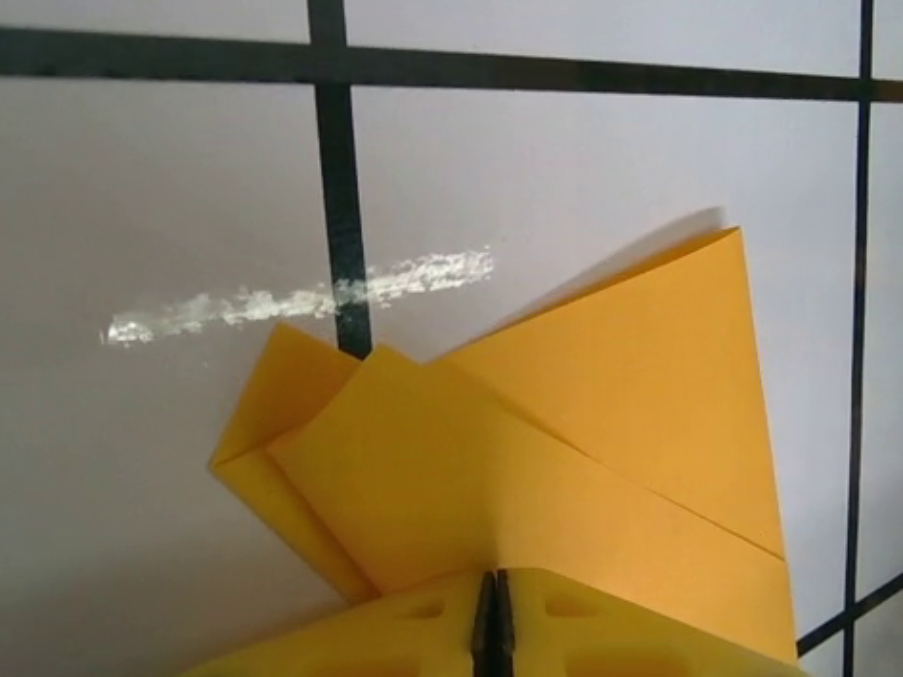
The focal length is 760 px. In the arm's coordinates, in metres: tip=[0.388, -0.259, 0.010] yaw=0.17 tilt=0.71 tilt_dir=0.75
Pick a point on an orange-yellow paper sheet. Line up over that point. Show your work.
Orange-yellow paper sheet: at (431, 482)
Spot straight below the gripper: (483, 596)
Gap right in the picture ≈ -0.008 m
Gap up in the picture ≈ 0.017 m
Picture right, in the arm's axes = (cos(yaw), sin(yaw)) = (cos(0.17), sin(0.17)) = (0.986, 0.169)
Picture up, in the arm's axes = (-sin(yaw), cos(yaw)) = (-0.169, 0.986)
Move = gap right × picture right + gap up × picture up = -0.008 × (0.986, 0.169) + 0.017 × (-0.169, 0.986) = (-0.011, 0.015) m
New position = tip + move = (0.388, -0.259) + (-0.011, 0.015) = (0.377, -0.244) m
Distance to move = √((-0.011)² + 0.015²) = 0.019 m
Already lined up (within 0.02 m)? 0.019 < 0.02, so yes
